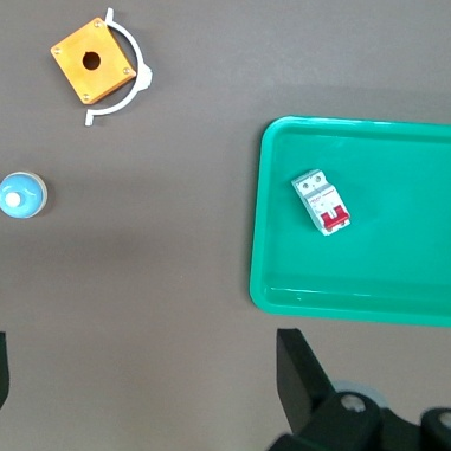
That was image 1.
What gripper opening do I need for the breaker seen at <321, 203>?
1.7 inches
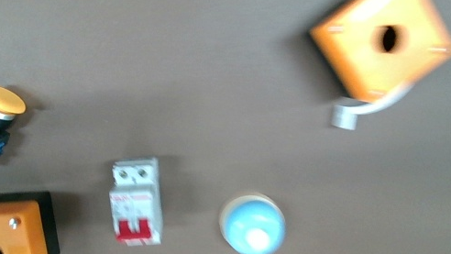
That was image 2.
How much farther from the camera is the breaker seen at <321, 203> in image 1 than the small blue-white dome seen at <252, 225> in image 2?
8.3 inches
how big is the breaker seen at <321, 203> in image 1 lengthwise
3.1 inches
